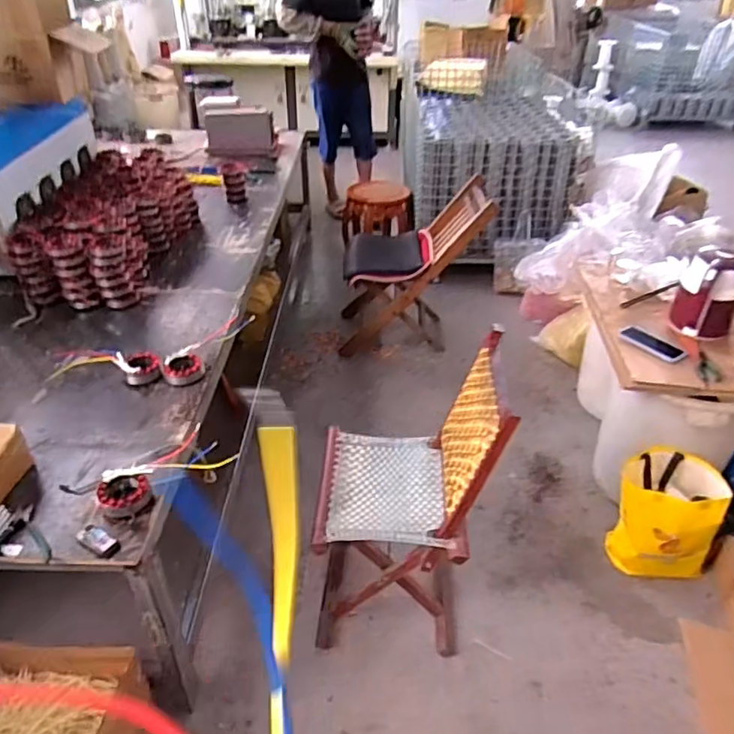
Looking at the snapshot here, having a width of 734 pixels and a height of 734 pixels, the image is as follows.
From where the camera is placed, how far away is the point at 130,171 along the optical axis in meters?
1.958

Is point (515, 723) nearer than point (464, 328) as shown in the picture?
Yes

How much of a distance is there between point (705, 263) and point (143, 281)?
1528mm

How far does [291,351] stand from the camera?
2.330 meters

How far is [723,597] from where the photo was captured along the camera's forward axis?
1483mm

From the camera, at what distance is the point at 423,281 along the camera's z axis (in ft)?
7.053

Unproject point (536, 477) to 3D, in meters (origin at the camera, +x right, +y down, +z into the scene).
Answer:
(0.528, 0.345, 1.833)

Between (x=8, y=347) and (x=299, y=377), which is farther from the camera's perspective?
(x=299, y=377)

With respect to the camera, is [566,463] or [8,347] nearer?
[8,347]

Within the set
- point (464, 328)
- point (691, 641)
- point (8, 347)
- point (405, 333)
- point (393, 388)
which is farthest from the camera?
point (464, 328)

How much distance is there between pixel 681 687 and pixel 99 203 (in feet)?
6.436

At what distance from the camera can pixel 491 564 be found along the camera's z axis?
1532 mm

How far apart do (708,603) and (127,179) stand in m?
2.114

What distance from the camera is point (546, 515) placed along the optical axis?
1.743 meters

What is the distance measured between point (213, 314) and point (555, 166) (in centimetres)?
173.2

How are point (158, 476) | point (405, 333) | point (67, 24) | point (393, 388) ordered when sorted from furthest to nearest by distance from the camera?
point (405, 333) → point (393, 388) → point (67, 24) → point (158, 476)

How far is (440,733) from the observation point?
124.4 cm

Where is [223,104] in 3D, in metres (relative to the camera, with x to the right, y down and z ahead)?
(-0.645, -1.178, 2.640)

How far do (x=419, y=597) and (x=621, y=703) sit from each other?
484mm

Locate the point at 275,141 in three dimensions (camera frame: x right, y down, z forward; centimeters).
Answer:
(-42.1, -103.4, 269.5)

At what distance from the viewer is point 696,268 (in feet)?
5.002

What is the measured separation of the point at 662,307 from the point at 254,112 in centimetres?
188.2

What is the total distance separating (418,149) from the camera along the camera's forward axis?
8.850ft
